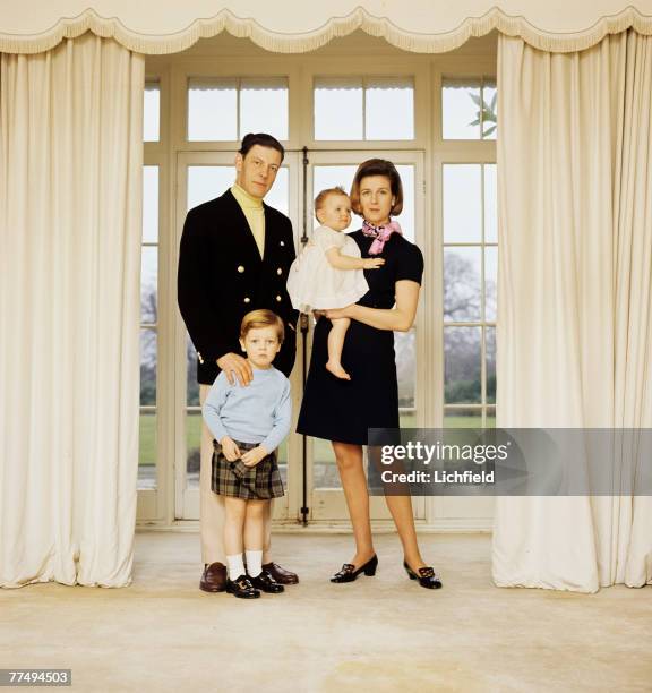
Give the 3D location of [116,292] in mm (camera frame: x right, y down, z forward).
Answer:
(-836, -214, 3271)

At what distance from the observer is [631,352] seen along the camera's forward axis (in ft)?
10.7

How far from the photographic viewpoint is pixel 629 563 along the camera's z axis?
3.24 m

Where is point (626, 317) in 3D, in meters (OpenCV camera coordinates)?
(1.21, -0.12, 3.29)

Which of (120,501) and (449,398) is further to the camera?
(449,398)

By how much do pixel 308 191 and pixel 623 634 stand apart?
8.96 ft

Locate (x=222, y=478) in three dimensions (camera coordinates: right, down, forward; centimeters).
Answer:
(-39, 50, 309)

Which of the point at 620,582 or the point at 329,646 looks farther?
the point at 620,582

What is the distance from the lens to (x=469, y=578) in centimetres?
339

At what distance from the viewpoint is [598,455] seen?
3275 millimetres

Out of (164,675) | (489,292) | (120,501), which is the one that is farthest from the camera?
(489,292)

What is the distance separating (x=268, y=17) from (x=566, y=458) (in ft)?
6.83

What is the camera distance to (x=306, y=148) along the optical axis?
4.46m

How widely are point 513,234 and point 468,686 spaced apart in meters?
1.77

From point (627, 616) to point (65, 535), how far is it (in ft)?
6.96

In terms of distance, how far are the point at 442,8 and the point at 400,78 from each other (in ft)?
4.29

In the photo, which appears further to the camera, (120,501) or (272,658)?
(120,501)

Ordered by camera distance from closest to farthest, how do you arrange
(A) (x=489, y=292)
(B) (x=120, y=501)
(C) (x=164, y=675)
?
(C) (x=164, y=675), (B) (x=120, y=501), (A) (x=489, y=292)

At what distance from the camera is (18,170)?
332 centimetres

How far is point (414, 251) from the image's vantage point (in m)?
3.29

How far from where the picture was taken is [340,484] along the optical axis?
4523 millimetres

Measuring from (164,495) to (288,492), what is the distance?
66cm

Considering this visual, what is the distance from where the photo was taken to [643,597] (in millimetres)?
3092
